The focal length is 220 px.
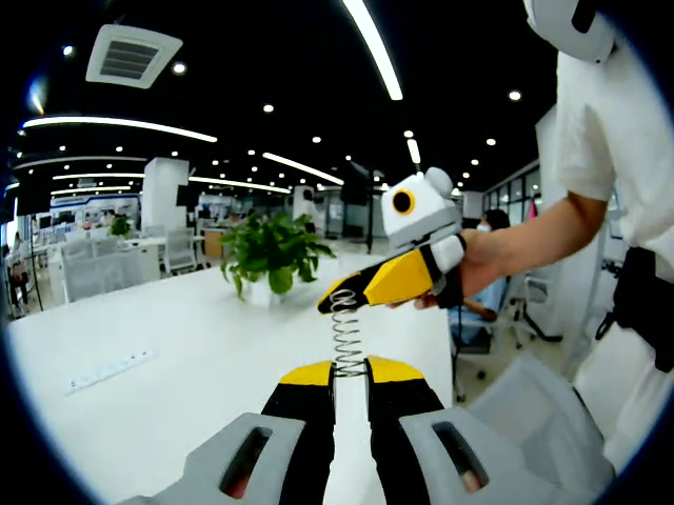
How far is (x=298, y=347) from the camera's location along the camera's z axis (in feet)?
1.555

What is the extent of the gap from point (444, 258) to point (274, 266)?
0.539m

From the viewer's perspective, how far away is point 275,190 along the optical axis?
18.171 ft

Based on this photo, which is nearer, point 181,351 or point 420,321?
point 181,351

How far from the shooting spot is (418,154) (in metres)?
4.427

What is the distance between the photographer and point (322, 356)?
1.471 ft

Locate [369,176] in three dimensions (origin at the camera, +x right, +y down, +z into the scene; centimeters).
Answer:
(22.8, -80.9, 213.1)

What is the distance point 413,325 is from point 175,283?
3.225ft

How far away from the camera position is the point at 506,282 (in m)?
0.964

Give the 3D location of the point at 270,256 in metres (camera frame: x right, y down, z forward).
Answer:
(-0.217, -0.002, 0.612)

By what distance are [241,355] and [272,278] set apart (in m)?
0.257

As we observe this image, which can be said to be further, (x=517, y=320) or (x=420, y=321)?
(x=517, y=320)

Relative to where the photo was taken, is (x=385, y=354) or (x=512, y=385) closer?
(x=512, y=385)

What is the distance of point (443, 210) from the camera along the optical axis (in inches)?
7.96

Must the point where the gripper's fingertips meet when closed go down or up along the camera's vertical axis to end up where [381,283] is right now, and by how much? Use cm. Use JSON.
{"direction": "up", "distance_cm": 4.2}

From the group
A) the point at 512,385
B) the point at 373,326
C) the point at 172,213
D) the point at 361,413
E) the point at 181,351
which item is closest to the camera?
the point at 512,385

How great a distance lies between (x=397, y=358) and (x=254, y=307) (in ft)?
1.537

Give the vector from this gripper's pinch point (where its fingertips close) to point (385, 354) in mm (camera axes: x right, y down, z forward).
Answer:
(86, 160, 349)

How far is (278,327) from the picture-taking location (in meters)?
0.557

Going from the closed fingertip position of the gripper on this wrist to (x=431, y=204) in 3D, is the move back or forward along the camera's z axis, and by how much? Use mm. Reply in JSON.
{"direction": "forward", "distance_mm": 92}

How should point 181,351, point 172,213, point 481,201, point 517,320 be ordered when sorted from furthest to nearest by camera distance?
point 481,201 > point 172,213 > point 517,320 > point 181,351

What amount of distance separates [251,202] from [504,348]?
6.207 meters

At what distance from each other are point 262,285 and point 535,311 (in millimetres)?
2626

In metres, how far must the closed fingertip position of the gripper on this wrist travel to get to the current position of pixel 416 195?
0.171

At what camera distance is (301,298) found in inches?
31.02

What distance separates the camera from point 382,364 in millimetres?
96

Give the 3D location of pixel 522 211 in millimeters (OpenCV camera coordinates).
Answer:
(3755, -958, 3593)
